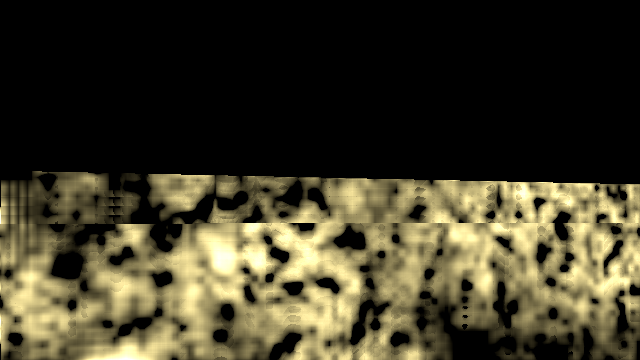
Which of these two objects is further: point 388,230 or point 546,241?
point 546,241

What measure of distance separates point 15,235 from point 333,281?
63.5 cm

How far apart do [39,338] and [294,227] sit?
53.3cm

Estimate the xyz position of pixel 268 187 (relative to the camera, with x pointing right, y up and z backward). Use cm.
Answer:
(-11.0, -1.6, -119.0)

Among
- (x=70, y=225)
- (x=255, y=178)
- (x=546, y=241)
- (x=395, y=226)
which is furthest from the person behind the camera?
(x=546, y=241)

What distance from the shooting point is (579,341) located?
1.372m

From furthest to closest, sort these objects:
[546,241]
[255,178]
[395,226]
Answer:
[546,241] → [395,226] → [255,178]

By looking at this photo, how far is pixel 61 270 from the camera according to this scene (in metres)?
1.070

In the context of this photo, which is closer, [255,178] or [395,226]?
[255,178]

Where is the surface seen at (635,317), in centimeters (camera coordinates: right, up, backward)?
(80.3, -35.0, -142.2)

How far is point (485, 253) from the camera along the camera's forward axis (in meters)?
1.319

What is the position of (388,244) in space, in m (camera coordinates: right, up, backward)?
(0.154, -0.145, -1.255)

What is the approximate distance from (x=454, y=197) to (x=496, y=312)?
0.950 ft

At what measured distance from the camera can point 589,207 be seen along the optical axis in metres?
1.407

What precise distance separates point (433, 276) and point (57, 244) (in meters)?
0.797

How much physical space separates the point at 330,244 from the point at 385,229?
13.3 cm

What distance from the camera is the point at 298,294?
119.1cm

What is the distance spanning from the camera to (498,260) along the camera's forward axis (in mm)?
1327

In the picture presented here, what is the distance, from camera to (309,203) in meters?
1.212

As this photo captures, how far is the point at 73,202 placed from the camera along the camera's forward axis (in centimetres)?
108.4

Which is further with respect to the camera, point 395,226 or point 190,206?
point 395,226

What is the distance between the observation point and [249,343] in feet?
3.795

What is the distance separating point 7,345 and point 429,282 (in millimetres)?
867
